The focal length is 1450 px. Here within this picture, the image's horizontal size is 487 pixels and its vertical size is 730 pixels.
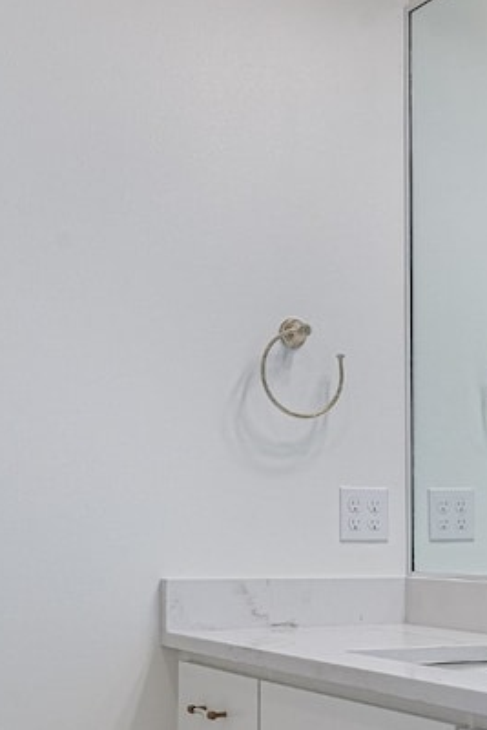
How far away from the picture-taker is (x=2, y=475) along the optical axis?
258cm

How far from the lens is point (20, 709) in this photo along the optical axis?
2.55 metres

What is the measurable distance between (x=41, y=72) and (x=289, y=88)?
49 cm

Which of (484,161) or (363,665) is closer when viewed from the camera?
(363,665)

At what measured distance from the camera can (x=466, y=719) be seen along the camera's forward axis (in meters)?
1.70

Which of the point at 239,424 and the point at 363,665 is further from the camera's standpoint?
the point at 239,424

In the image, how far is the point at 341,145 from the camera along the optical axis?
9.61ft

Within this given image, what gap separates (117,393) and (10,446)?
0.72ft

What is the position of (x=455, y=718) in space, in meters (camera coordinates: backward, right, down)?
(-1.72, 0.26, 0.43)

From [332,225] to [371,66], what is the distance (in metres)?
0.34

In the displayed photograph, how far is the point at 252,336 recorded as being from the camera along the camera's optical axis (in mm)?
2796

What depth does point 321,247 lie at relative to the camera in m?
2.88

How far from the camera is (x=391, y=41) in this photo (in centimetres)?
301

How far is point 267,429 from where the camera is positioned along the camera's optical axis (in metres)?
2.79

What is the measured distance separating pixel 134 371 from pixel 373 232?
587 mm

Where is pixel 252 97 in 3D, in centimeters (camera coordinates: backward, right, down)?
(-285, 2, -51)

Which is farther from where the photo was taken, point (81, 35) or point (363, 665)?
point (81, 35)

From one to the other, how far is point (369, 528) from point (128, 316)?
0.63 m

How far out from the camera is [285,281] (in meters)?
2.84

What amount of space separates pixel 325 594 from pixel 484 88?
3.33 ft

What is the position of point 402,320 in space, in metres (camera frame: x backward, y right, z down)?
(-2.94, 0.32, -0.09)
